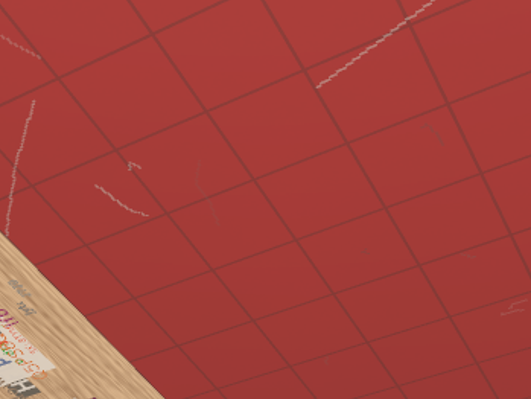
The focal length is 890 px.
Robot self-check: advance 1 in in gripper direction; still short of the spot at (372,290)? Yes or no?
yes
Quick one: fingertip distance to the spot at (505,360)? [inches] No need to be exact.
about 6 in
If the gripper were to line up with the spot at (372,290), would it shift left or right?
right
